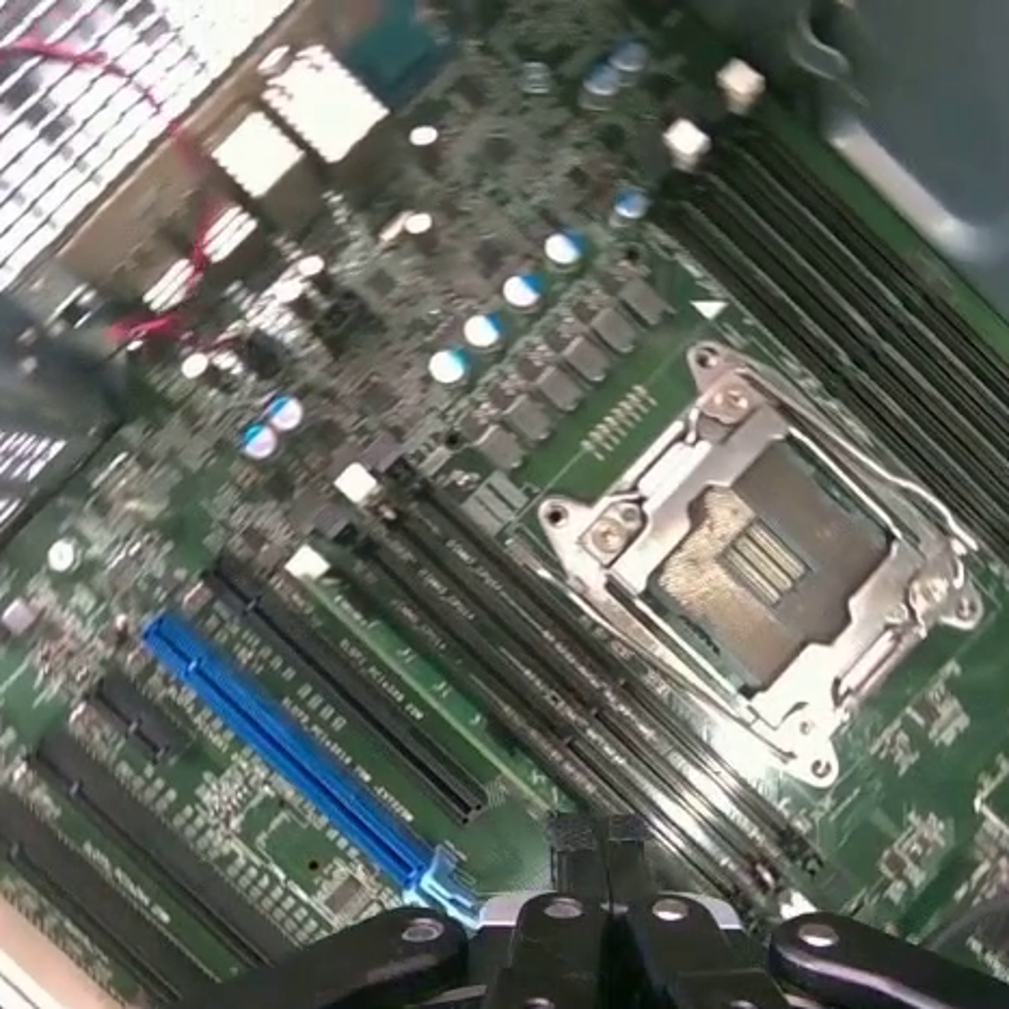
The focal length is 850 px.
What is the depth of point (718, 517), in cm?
21.8
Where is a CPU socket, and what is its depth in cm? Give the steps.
Pixel: (770, 560)
Endpoints: (646, 449), (890, 668)
Size in the image = √((890 − 646)² + (668 − 449)²) = 328 px
Actual size ≈ 8.4 cm
Distance = focal length × actual size ÷ size in the image = 850 × 8.4 ÷ 328 = 21.8 cm
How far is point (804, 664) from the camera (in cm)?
21.7
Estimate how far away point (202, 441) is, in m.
0.22
